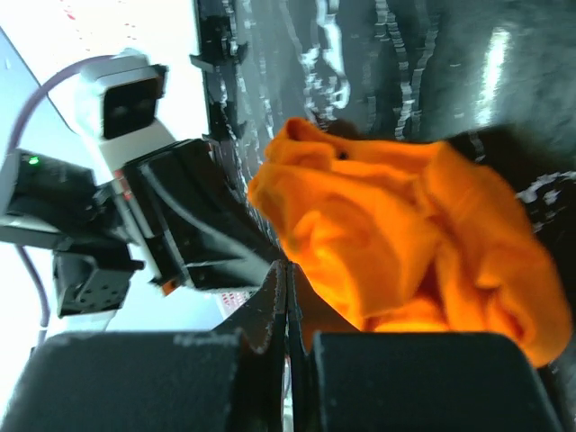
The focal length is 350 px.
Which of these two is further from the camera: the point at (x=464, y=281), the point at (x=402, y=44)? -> the point at (x=402, y=44)
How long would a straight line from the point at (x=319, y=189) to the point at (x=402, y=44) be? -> 0.09 m
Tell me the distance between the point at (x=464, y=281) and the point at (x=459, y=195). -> 0.03 m
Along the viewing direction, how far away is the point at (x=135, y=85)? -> 0.21 m
